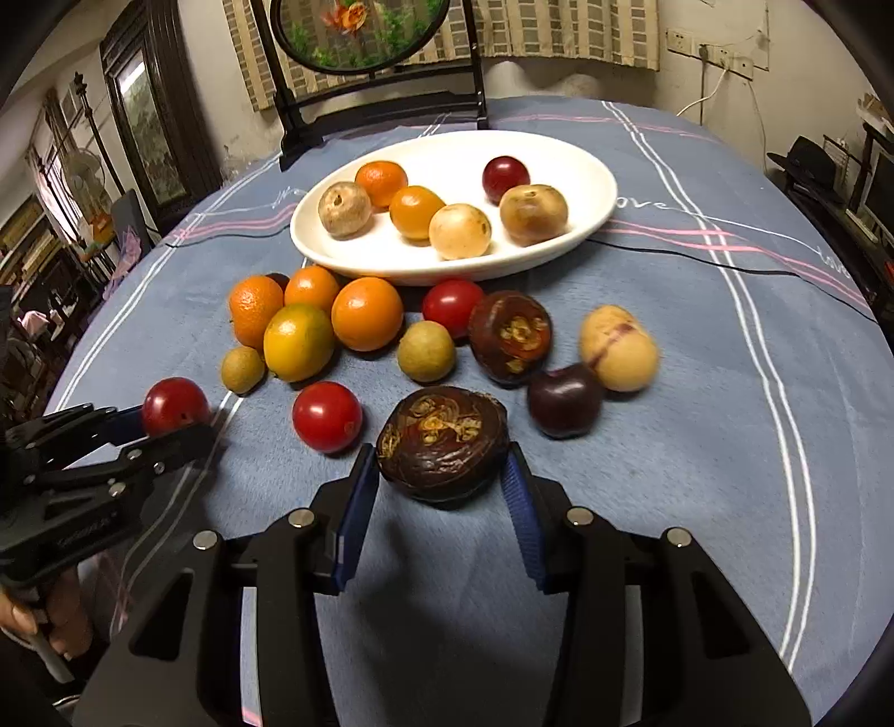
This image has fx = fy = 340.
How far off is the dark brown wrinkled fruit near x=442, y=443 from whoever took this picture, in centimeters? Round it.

Around 11 centimeters

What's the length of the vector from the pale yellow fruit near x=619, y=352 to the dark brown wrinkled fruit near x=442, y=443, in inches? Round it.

Around 3 inches

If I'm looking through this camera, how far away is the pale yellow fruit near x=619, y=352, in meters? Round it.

Around 0.12 meters

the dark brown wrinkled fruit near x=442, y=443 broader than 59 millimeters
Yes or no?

No

